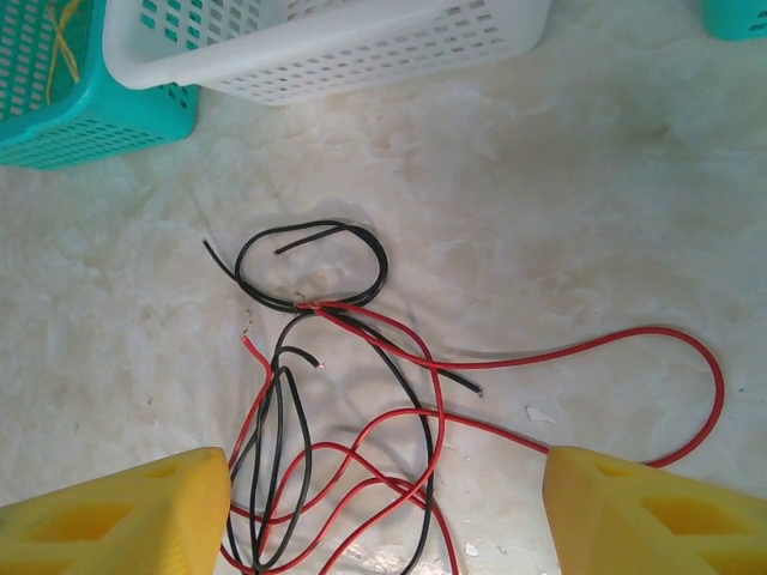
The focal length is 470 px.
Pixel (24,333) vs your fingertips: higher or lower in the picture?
In the picture, pixel (24,333) appears higher than the fingertips.
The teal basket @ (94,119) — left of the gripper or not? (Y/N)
Y
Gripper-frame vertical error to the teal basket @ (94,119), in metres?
The up/down move of the end effector in its own frame that lines it up with the teal basket @ (94,119) is 0.042 metres up.
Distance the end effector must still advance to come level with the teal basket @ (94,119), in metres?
0.254 metres forward.
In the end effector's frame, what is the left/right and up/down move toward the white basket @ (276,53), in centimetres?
Move 4.8 centimetres to the left and 7.8 centimetres up.
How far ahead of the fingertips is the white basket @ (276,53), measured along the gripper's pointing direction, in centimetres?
16.8 centimetres in the pointing direction.
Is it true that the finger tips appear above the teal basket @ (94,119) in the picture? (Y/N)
N.
